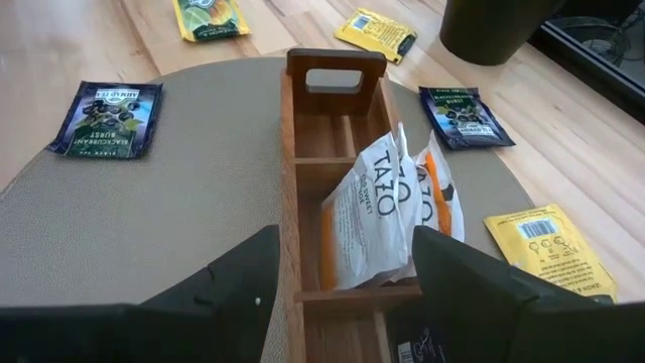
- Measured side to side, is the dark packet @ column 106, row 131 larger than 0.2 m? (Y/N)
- N
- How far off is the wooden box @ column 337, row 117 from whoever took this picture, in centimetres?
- 27 cm
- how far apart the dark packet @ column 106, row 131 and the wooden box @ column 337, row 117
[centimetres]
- 17 cm
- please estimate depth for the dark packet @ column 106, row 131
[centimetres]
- 24 cm
